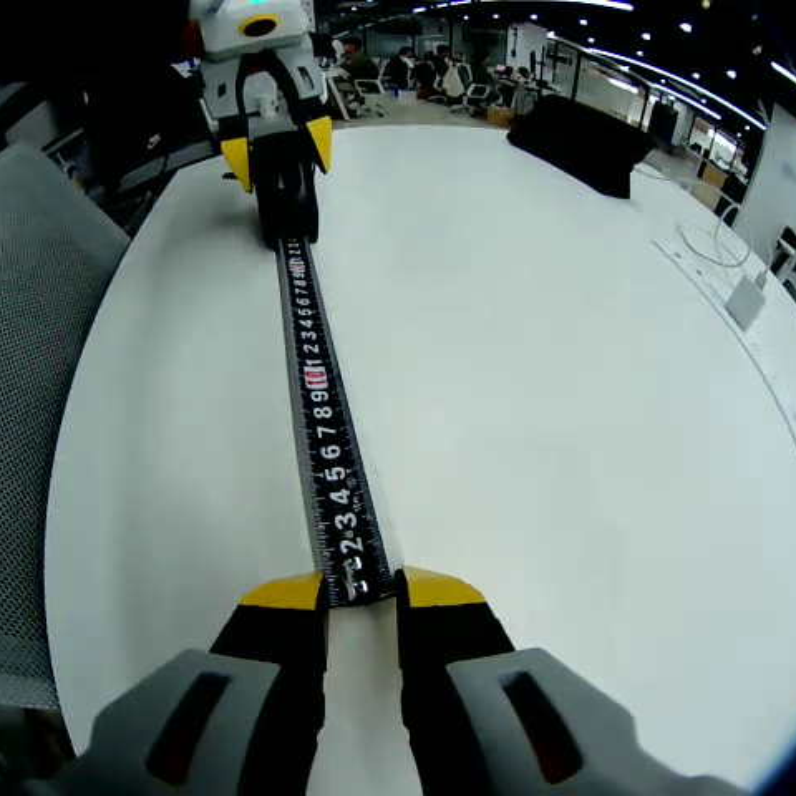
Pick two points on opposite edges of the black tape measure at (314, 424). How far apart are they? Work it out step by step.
Physical size ≈ 2.4 cm
Endpoints: (296, 429), (349, 415)
Size in the image = √((349 − 296)² + (429 − 415)²) = 55 px
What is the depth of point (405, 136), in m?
0.434
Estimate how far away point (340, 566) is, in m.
0.122
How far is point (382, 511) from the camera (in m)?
0.139
